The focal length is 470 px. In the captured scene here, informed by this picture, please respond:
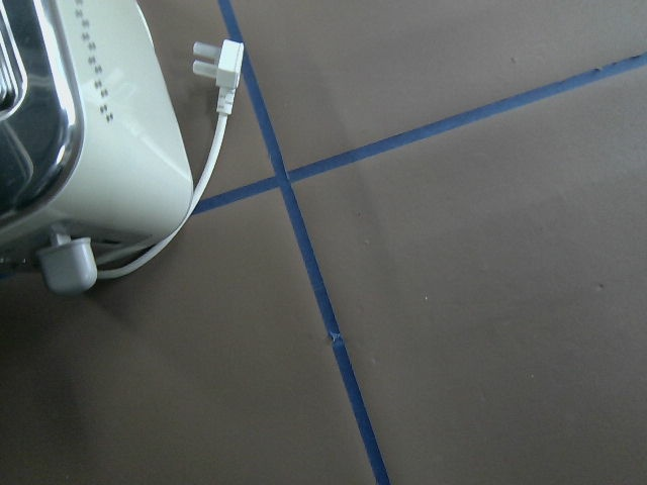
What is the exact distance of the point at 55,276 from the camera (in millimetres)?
245

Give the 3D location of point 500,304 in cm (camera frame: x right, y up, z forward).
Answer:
(13.8, -4.6, 36.6)

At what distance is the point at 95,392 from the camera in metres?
0.376

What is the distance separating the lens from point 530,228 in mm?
369

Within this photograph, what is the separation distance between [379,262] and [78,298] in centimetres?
24.6

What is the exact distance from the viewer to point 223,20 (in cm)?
39.3

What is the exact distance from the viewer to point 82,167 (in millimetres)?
214

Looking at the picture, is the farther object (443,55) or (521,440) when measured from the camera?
(443,55)

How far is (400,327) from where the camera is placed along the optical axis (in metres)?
0.369

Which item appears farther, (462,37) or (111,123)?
(462,37)

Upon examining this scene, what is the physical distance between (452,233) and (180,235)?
0.716 feet

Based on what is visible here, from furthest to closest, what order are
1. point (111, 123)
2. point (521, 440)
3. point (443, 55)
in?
point (443, 55), point (521, 440), point (111, 123)

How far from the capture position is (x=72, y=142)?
0.207 metres

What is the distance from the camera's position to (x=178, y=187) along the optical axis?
1.082ft

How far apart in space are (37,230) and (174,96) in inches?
7.88

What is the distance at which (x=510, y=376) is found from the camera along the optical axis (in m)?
0.362

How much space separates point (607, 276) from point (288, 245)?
249 mm

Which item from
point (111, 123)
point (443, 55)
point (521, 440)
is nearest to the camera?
point (111, 123)

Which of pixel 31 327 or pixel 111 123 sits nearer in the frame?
pixel 111 123

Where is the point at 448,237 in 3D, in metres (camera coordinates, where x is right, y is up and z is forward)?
(0.098, 0.006, 0.372)

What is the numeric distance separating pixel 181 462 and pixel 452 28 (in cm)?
41.0

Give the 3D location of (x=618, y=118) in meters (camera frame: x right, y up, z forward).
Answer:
(0.233, 0.101, 0.372)

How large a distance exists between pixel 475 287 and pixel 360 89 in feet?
0.604
